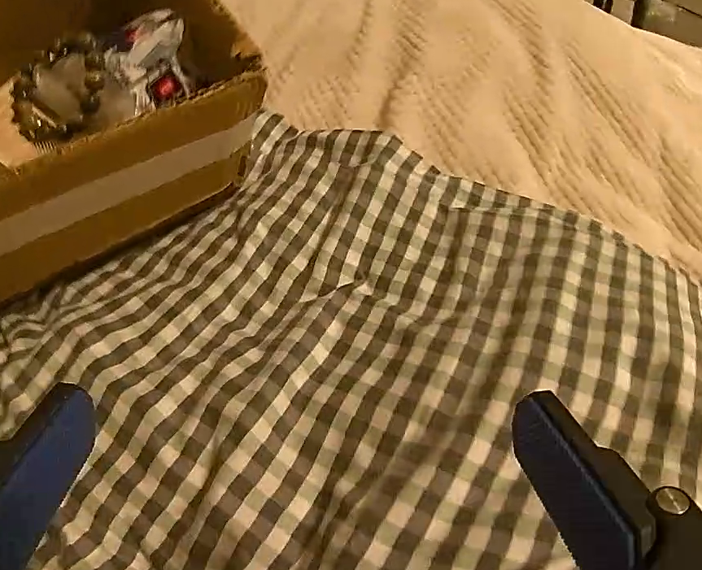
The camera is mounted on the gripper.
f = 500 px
the spot at <315, 552> distance from lens = 20.6 centimetres
the spot at <551, 180> camera range = 38.3 centimetres
true distance the spot at <551, 180> to the spot at <315, 552> = 32.5 centimetres
